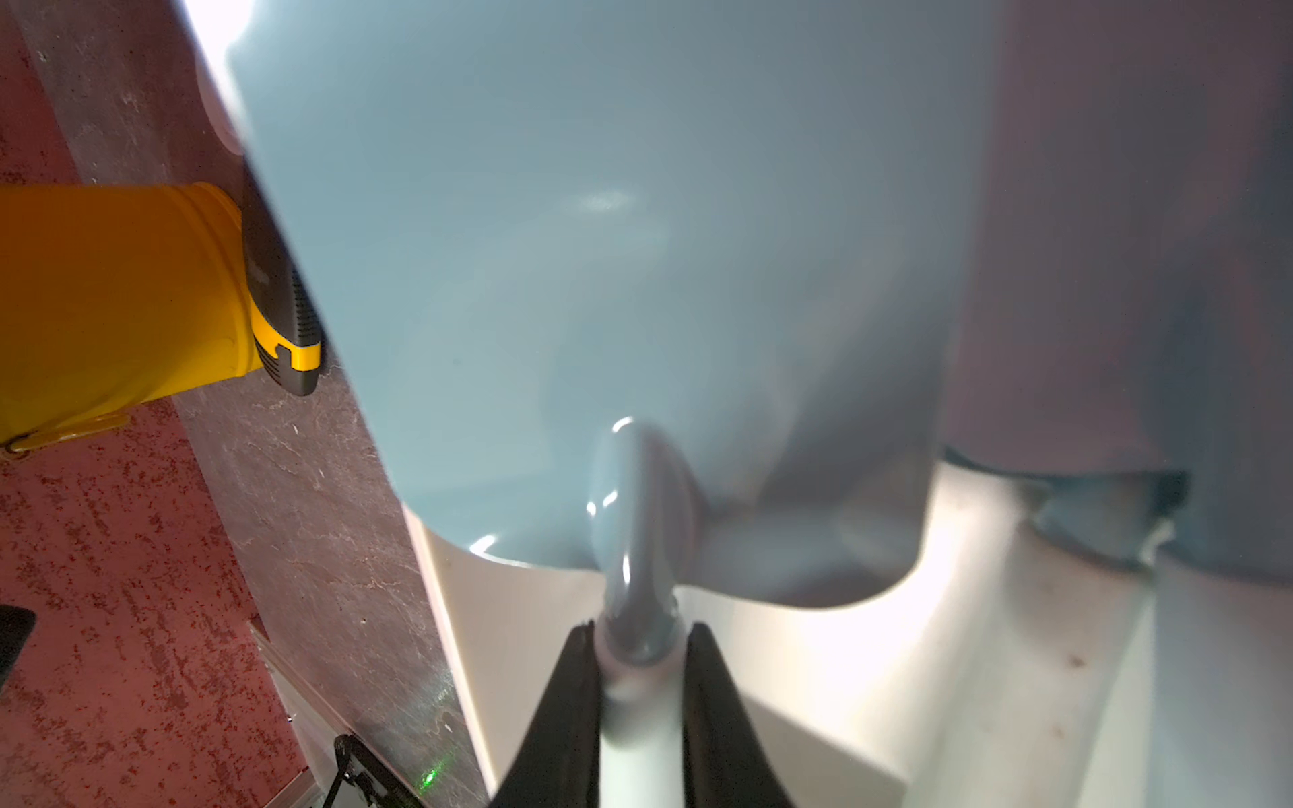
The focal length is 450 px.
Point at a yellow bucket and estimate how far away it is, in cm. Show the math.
Position in the image: (123, 281)
Edge pixels: (126, 187), (130, 406)
Span in pixels = √((130 - 126)² + (406 - 187)²) = 219 px
Actual span ≈ 9.2 cm
Depth = focal length × actual span / span in pixels = 450 × 9.2 / 219 = 18.9 cm
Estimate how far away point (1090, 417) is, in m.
0.069
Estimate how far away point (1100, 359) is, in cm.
6.5
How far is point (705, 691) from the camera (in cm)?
7.4
